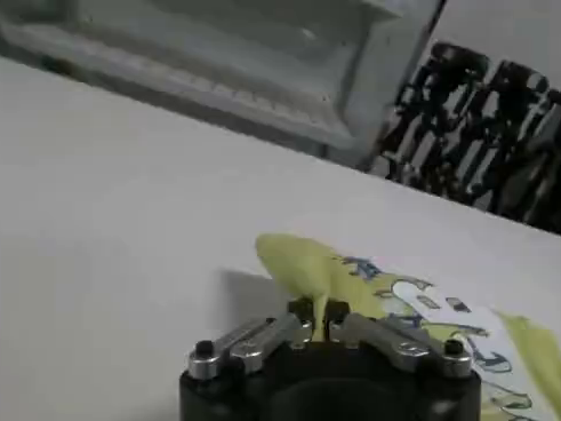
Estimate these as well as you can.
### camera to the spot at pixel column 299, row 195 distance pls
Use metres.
Close to 0.454 metres.

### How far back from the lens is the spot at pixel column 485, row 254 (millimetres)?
Looks like 488 millimetres.

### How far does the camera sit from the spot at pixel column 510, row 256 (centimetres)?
I'd say 51.0 centimetres.

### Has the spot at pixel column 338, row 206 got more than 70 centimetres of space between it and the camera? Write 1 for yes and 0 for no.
0

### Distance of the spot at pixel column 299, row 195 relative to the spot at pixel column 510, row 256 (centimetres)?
My estimate is 31.3 centimetres.

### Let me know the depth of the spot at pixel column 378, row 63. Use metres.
I'd estimate 1.068 metres.

